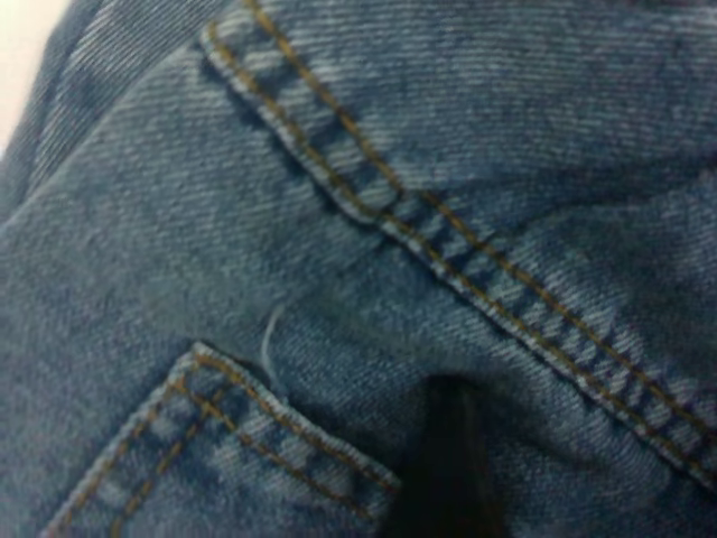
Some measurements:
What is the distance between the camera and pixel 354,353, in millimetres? That's 114 mm.
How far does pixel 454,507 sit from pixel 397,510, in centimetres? 0.7 cm or so.
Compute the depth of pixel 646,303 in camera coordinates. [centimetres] The depth is 11.1 cm.
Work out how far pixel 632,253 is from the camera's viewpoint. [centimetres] It's 11.1 cm away.
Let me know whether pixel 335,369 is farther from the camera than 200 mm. no
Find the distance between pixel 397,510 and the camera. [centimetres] The depth is 8.5 cm.
